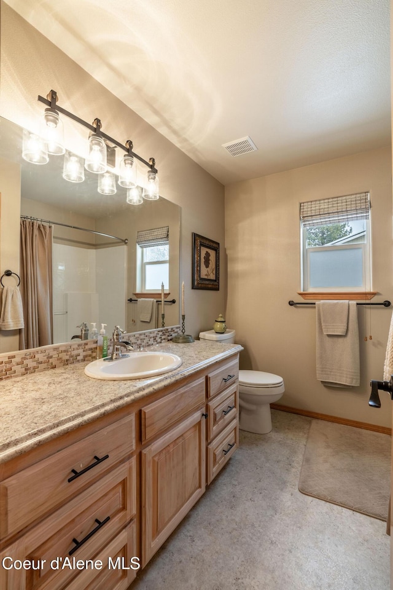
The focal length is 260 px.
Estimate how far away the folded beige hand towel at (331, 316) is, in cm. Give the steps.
Edges: (333, 301), (333, 336)
Physical size ≈ 32.8 cm
Size in pixels = 336 - 301 = 35 px
Distance = focal length · physical size / size in pixels = 260 · 32.8 / 35 = 243.7 cm
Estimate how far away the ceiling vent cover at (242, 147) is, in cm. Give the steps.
Edges: (227, 151), (253, 142)
Physical size ≈ 24.7 cm
Size in pixels = √((253 - 227)² + (151 - 142)²) = 28 px
Distance = focal length · physical size / size in pixels = 260 · 24.7 / 28 = 229.4 cm
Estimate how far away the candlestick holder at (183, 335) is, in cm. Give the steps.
Edges: (182, 314), (182, 343)
Physical size ≈ 23.2 cm
Size in pixels = 343 - 314 = 29 px
Distance = focal length · physical size / size in pixels = 260 · 23.2 / 29 = 208.0 cm
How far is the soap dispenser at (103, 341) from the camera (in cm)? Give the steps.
Edges: (102, 323), (102, 358)
Physical size ≈ 20.4 cm
Size in pixels = 358 - 323 = 35 px
Distance = focal length · physical size / size in pixels = 260 · 20.4 / 35 = 151.5 cm
